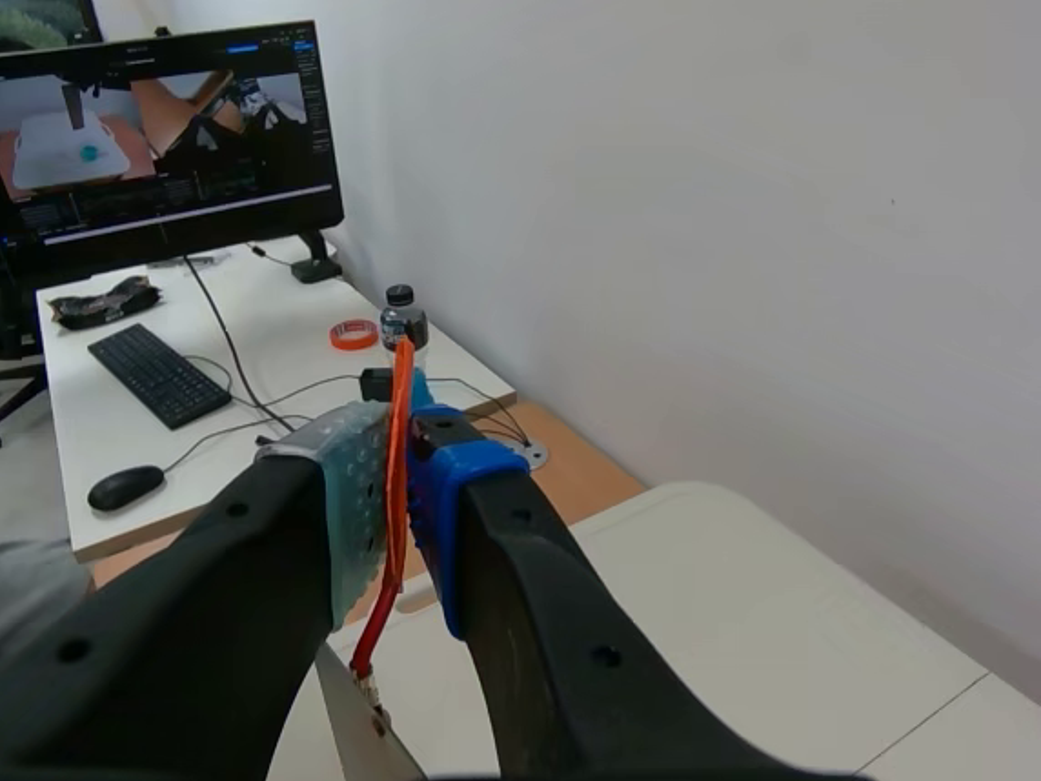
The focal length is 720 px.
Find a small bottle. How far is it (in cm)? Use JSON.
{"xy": [404, 319], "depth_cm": 103.4}
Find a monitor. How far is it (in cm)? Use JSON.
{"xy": [113, 155], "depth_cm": 122.4}
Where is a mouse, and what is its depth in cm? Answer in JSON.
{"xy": [124, 486], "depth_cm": 101.6}
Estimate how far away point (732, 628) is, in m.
0.521
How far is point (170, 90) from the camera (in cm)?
121.2
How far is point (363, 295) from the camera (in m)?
1.729
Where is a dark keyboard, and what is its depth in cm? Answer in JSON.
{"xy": [157, 374], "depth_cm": 130.2}
